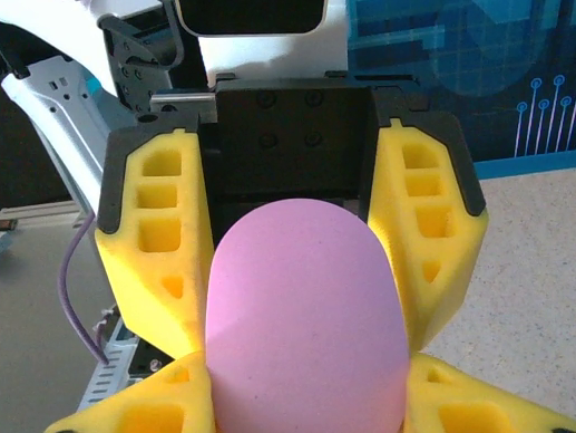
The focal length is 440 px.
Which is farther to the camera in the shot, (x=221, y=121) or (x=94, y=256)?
(x=94, y=256)

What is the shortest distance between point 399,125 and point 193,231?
6.9 cm

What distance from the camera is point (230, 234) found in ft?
0.313

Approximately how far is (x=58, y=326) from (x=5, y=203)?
448 mm

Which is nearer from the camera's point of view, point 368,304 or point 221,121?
point 368,304

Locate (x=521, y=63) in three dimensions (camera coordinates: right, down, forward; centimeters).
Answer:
(38.2, -25.1, 69.5)

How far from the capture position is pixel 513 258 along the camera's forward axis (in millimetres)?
570

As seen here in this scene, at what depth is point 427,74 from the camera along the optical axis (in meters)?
0.714

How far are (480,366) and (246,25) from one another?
17.54 inches

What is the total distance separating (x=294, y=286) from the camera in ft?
0.290

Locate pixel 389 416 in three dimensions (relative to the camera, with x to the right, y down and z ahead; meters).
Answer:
(0.016, 0.032, 0.068)

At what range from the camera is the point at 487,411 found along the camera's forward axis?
2.63 inches

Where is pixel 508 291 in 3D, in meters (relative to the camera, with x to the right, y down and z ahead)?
(0.273, 0.093, 0.525)

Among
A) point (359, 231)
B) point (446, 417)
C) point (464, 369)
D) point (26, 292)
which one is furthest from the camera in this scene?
point (26, 292)

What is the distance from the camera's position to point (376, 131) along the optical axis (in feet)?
0.447

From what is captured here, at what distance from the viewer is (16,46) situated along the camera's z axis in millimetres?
396

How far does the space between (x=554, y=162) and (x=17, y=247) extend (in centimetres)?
97.5

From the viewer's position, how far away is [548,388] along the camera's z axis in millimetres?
418

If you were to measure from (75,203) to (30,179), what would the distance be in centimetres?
11.4

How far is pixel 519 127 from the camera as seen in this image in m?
0.758

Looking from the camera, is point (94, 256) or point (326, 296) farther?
point (94, 256)

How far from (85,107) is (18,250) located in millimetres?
470

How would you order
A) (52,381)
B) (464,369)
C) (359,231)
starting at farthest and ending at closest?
(52,381)
(464,369)
(359,231)
